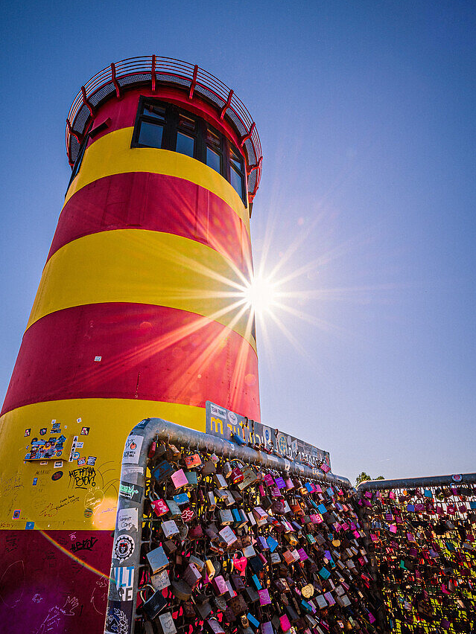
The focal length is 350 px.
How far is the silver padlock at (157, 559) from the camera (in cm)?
141.1
